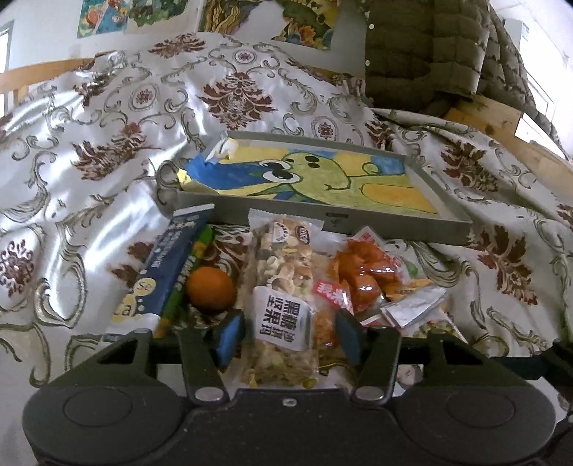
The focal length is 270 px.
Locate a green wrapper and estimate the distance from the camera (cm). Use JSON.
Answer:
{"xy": [185, 289], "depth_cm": 18.3}

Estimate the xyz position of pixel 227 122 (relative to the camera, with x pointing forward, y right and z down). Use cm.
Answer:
(49.3, -11.4, -21.6)

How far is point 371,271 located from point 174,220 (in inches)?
7.19

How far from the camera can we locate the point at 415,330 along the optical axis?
181 mm

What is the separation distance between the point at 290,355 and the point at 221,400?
0.262 ft

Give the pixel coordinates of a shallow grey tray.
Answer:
(323,222)

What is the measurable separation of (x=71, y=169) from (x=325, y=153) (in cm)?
42.1

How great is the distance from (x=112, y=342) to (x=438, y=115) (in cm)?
82.3

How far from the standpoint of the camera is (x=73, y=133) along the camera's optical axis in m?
0.333

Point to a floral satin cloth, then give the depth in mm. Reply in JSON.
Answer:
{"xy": [86, 173], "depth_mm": 293}

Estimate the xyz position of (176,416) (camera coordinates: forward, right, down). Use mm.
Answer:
(47, -24, 40)

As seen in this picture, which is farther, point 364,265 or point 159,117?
point 159,117

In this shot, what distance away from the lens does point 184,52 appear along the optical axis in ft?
1.833

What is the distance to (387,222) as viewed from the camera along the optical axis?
278 millimetres

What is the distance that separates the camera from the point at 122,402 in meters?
0.047

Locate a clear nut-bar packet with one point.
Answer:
(281, 289)

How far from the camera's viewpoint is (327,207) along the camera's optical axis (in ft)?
0.888

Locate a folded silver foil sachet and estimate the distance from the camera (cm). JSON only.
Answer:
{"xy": [410, 307], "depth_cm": 19.7}

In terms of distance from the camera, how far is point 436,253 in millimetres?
282

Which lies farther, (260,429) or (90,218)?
(90,218)

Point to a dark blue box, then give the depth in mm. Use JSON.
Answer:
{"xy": [166, 275], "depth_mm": 174}

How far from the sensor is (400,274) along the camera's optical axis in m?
0.231

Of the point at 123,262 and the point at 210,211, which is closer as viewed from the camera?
the point at 123,262
